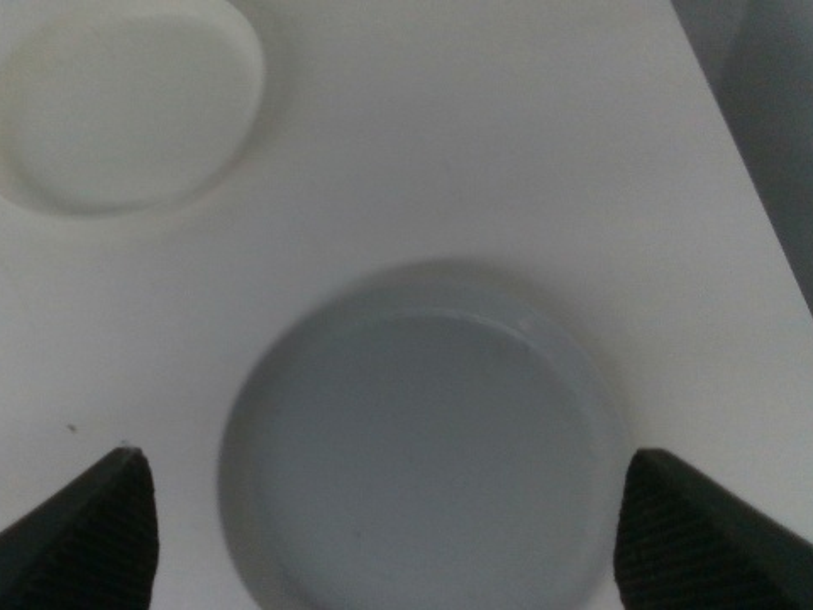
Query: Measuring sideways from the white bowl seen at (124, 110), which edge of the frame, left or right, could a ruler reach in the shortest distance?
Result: Left.
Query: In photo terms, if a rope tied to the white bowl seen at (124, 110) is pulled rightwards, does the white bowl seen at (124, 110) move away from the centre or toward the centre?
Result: Toward the centre.
